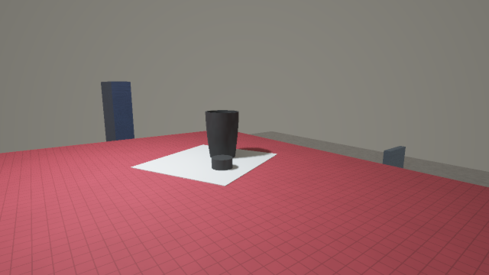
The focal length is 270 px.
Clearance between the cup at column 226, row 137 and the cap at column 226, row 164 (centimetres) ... 4.5 centimeters
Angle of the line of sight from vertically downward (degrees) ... 79 deg
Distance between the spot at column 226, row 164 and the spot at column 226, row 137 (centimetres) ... 10.5 centimeters
